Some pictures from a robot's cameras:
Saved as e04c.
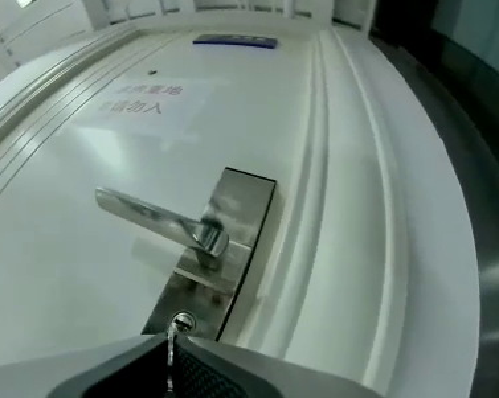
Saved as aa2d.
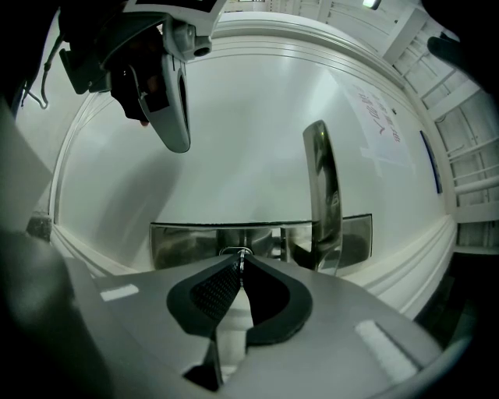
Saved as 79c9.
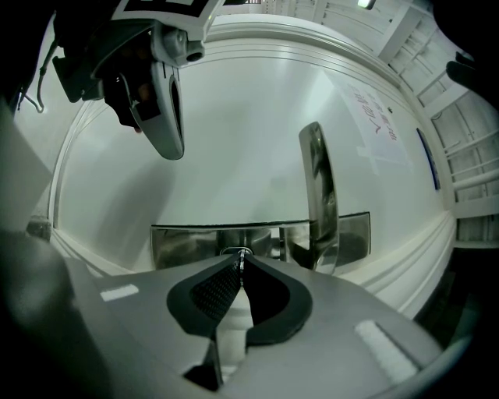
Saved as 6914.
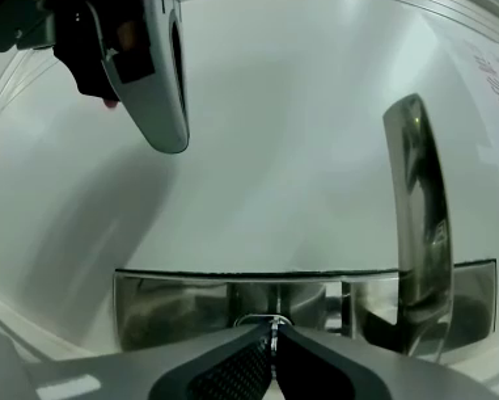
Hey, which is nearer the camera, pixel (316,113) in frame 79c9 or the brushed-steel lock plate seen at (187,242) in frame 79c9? the brushed-steel lock plate seen at (187,242) in frame 79c9
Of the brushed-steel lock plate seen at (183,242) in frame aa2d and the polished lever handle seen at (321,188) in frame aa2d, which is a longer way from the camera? the brushed-steel lock plate
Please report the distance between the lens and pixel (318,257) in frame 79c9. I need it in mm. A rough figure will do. 74 millimetres
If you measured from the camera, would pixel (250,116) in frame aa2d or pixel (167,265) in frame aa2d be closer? pixel (167,265) in frame aa2d
